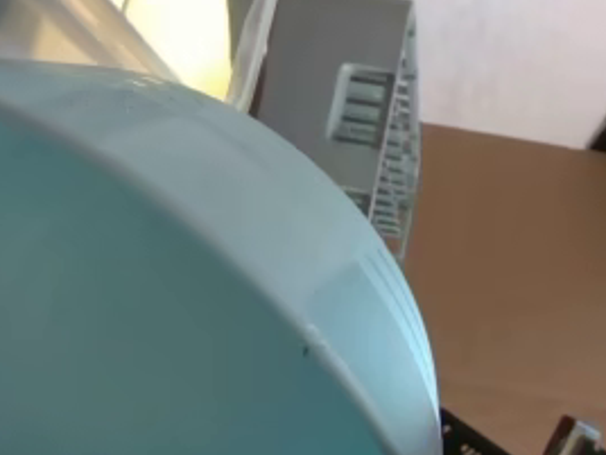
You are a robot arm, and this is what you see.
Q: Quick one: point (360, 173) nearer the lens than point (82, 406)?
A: No.
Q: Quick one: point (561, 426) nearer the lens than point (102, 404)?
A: No.
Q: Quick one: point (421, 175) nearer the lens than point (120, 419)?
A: No.
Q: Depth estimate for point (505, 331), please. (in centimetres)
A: About 116 cm.
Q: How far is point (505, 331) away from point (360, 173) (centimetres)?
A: About 72 cm.
